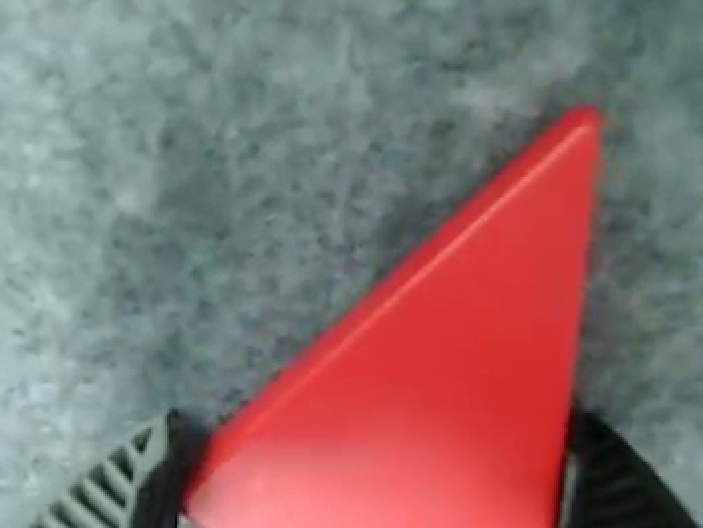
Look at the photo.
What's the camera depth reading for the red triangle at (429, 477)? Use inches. 4.4 inches
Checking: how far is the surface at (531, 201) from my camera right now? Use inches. 4.0 inches
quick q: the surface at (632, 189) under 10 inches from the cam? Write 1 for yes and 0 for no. 1
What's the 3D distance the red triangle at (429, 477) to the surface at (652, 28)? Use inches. 2.3 inches
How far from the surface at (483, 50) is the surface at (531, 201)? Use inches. 0.7 inches
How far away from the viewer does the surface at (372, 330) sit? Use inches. 4.1 inches
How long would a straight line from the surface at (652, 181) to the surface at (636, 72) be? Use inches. 0.5 inches
